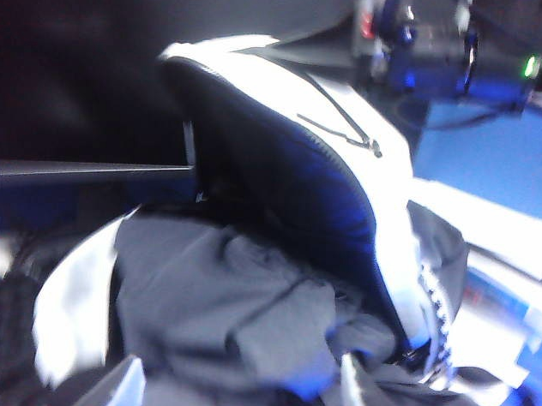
Distance of the point at column 104, row 59 from the lens, in centimetres? No need to be exact. Answer in JSON.
=> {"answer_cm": 44}
Estimate the distance between the camera and the point at column 121, row 48. (Unit: centimetres) No need to be exact. Answer in JSON.
=> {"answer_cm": 45}
Tell me the depth offset from the point at column 395, row 36 to the point at column 90, row 331. (Unit: centimetres) No need to be exact. Answer in JSON.
=> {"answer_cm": 5}
Can you see whether the point at column 88, row 343 or the point at column 123, row 389 is farther from the camera? Answer in JSON.
=> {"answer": "point at column 88, row 343"}
What's the distance from my viewpoint to the point at column 222, row 24, in centimetres? No need to be exact. Answer in JSON.
=> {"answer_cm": 52}
